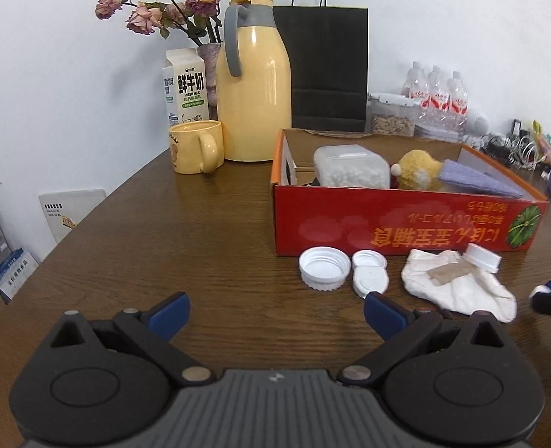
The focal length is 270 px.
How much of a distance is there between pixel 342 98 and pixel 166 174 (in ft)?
1.296

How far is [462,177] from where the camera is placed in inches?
9.23

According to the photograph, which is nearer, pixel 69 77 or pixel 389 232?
pixel 389 232

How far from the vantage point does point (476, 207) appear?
0.207 meters

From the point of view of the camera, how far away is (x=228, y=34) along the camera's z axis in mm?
340

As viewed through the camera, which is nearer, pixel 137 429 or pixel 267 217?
pixel 137 429

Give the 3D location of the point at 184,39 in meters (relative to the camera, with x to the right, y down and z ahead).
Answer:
(-0.242, -0.489, 0.578)

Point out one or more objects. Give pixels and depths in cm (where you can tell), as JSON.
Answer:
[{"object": "clear tub", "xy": [348, 166]}, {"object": "yellow thermos", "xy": [253, 91], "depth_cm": 41.8}, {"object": "yellow plush", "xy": [419, 168], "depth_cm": 28.7}]

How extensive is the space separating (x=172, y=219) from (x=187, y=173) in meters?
0.155

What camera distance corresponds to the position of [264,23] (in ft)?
1.251

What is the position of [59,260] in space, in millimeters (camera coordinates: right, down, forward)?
(-253, 42, 244)

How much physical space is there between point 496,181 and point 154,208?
1.378ft

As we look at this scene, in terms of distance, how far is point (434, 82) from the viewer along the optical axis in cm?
56.2

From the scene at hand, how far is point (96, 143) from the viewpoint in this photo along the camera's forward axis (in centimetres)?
73.4

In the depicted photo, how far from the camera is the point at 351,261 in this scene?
24.3 centimetres

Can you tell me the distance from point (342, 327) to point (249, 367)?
0.232 ft

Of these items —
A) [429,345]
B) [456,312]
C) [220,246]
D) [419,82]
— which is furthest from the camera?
[419,82]

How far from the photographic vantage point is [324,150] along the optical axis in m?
0.287
